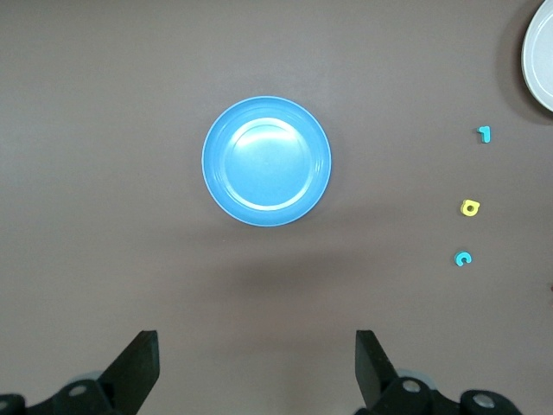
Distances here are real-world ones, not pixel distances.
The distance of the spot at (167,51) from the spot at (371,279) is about 48.9 centimeters.
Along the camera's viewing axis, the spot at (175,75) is 51.3 centimeters out.
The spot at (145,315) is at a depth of 58.0 centimeters.
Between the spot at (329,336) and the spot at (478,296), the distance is 26.3 centimeters.
